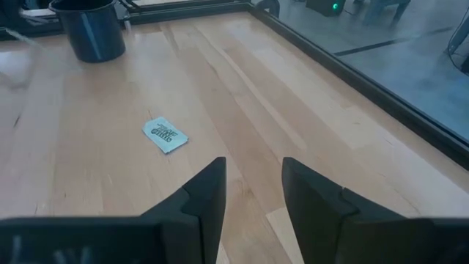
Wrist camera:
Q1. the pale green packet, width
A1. 1.3 inches

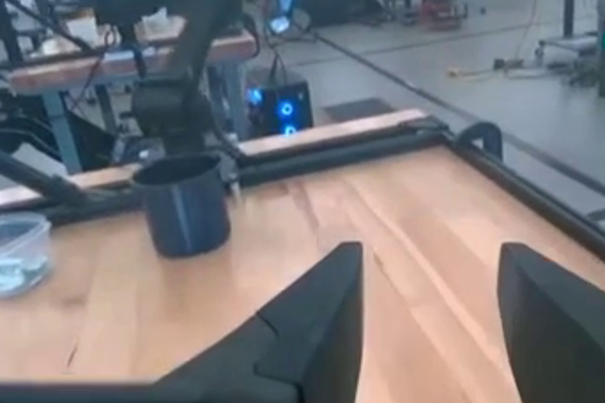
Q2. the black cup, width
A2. 3.2 inches

